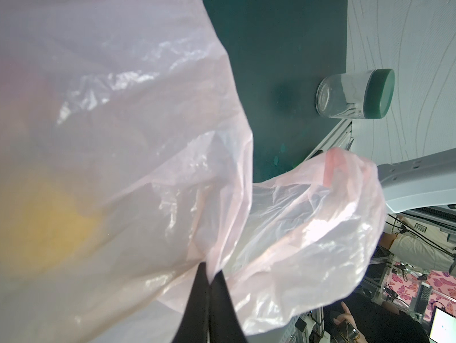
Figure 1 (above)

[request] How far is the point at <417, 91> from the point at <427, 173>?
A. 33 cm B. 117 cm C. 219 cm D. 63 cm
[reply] A
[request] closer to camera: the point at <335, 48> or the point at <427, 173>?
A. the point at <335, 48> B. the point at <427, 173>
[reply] B
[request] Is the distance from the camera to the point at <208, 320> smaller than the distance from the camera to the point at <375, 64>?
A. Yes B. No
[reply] A
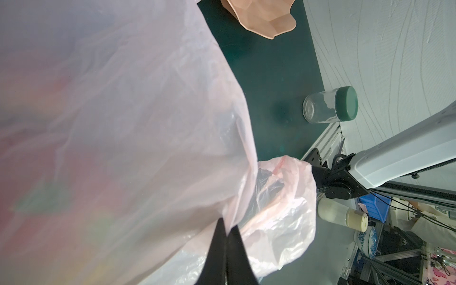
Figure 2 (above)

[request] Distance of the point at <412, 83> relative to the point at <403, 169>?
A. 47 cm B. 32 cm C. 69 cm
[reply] B
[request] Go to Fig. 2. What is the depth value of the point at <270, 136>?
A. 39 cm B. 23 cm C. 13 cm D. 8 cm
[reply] A
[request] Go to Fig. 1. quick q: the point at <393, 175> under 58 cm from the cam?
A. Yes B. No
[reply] A
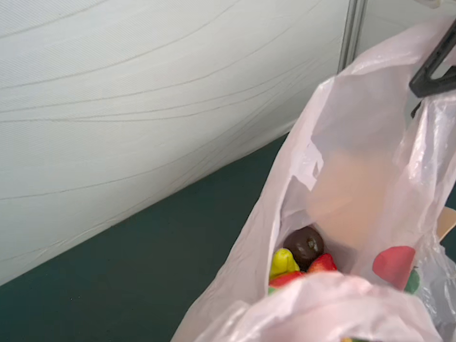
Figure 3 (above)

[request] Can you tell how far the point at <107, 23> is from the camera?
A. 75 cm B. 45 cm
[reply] B
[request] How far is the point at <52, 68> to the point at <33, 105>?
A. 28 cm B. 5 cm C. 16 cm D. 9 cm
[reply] B
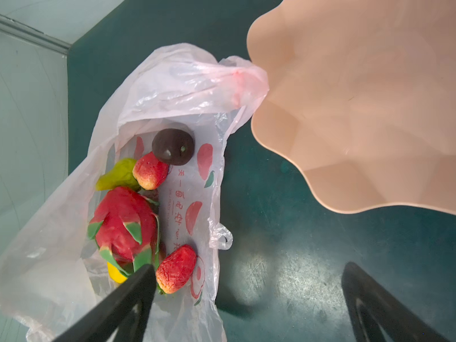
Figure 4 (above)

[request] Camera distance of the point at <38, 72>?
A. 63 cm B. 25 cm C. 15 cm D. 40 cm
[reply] A
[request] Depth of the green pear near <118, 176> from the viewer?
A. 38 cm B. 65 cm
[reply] A
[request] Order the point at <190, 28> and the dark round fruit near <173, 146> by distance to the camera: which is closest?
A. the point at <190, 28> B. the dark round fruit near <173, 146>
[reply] B
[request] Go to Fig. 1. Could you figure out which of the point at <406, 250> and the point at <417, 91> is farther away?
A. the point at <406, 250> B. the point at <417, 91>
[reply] A
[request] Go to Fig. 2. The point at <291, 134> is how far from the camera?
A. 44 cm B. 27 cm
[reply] A
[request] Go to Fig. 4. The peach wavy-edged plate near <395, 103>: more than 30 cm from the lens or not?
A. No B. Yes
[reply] A
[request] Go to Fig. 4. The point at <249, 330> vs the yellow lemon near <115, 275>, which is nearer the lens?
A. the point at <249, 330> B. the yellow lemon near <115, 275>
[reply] A
